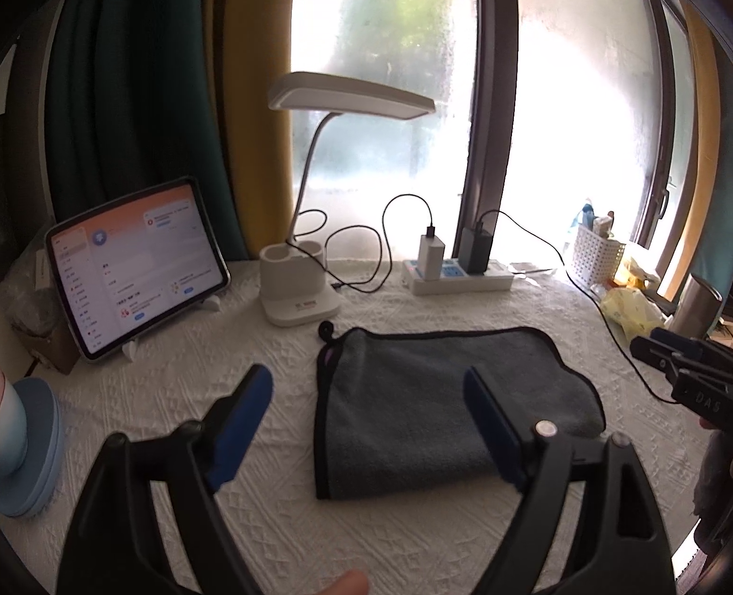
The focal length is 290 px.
Operator: Quick one: depth of the white desk lamp at (302, 291)?
A: 2689 millimeters B: 1410 millimeters C: 740 millimeters D: 388 millimeters
Robot: D
Operator: depth of the spot at (516, 79)
A: 210 millimeters B: 409 millimeters C: 108 millimeters
Robot: B
Operator: Is it the case that the grey towel at (438, 395) is closer to the camera than the power strip at (462, 277)?
A: Yes B: No
Robot: A
Operator: Need to know the nearer one: the spot at (252, 523) or the white textured tablecloth at (188, 367).
A: the spot at (252, 523) B: the white textured tablecloth at (188, 367)
Robot: A
Operator: Between the spot at (409, 216) and the tablet at (136, 268), which is further from where the shot was taken?
A: the spot at (409, 216) B: the tablet at (136, 268)
Robot: A
